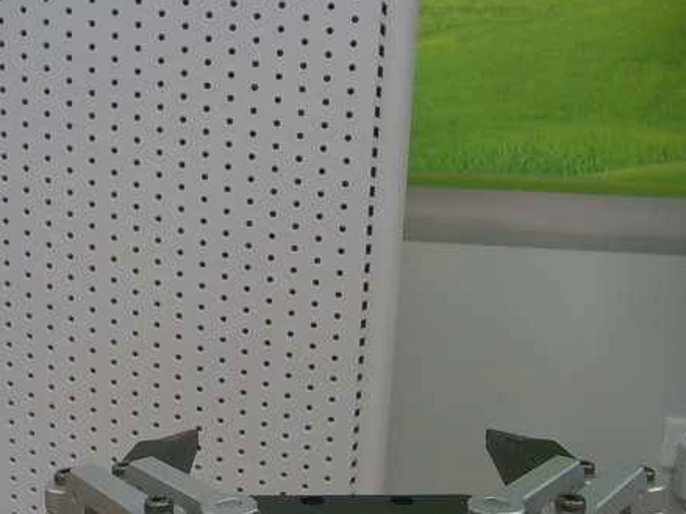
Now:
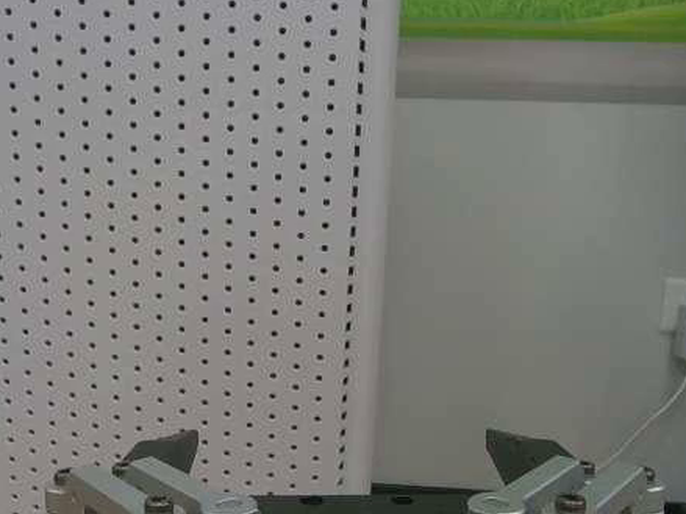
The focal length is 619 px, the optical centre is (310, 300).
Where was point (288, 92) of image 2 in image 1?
[291, 367]
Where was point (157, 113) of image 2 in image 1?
[174, 377]
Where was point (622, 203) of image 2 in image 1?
[623, 346]
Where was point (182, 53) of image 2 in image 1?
[197, 328]
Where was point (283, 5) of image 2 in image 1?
[288, 293]
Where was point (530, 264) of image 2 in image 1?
[532, 400]
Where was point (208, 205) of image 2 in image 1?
[218, 456]
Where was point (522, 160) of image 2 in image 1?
[525, 303]
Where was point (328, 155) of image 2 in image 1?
[327, 417]
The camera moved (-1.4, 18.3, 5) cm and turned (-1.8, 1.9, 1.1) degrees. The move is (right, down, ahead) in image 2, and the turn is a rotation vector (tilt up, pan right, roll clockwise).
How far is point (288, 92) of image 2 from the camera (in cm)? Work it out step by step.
Match in image 1: (291, 367)
Lens distortion: small
Corrected for the turn = (291, 367) rotated by (1.8, -1.9, -1.1) degrees = (272, 348)
Shift in y = 348 - 92 = 256 px
Pixels from centre = 348 - 300 = 48 px
Depth = (focal length * move down - pixels from centre * move ahead) / shift = (619 * 18.3 - 48 * 5) / 256 = (11327.7 - 240) / 256 = 11087.7 / 256 = 43.3 cm
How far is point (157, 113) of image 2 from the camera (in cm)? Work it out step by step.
Match in image 1: (174, 377)
Lens distortion: small
Corrected for the turn = (174, 377) rotated by (1.8, -1.9, -1.1) degrees = (154, 361)
Shift in y = 361 - 113 = 248 px
Pixels from centre = 361 - 300 = 61 px
Depth = (focal length * move down - pixels from centre * move ahead) / shift = (619 * 18.3 - 61 * 5) / 248 = (11327.7 - 305) / 248 = 11022.7 / 248 = 44.4 cm
